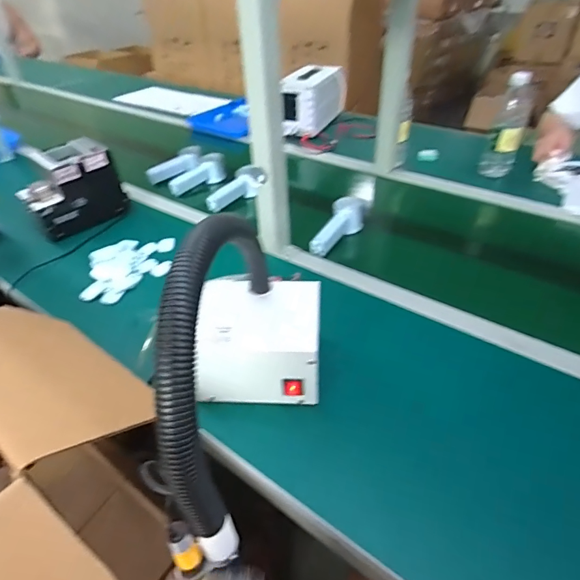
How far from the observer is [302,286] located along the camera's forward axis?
56.0cm

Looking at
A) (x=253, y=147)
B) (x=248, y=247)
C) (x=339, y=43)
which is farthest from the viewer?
(x=339, y=43)

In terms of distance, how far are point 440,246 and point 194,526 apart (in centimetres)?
105.6

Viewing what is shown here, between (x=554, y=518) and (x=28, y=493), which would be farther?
(x=554, y=518)

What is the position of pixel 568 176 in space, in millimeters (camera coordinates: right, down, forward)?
(667, -271, 1003)

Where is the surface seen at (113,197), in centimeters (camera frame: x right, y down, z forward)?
(-40.1, -20.9, 94.8)

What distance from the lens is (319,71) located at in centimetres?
136.5

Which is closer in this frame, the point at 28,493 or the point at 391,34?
the point at 28,493

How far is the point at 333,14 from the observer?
191.1cm

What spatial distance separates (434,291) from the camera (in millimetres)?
1210

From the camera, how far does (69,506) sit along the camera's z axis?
2.418 ft

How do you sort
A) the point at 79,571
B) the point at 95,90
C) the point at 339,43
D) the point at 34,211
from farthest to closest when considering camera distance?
the point at 95,90
the point at 339,43
the point at 34,211
the point at 79,571

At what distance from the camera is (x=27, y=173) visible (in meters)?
1.32

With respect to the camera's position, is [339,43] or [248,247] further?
[339,43]

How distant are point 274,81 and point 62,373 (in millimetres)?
507

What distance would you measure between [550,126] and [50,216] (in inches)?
49.48

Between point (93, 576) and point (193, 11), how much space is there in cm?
276.7

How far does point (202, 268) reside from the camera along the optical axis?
311 millimetres

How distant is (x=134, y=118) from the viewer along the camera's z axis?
150.9 cm

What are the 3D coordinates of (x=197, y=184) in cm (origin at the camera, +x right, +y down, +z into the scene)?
(-23.7, -27.0, 106.8)

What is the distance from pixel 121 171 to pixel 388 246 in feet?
2.52

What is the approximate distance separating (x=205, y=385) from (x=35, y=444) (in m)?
0.20

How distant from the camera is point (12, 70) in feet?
7.25
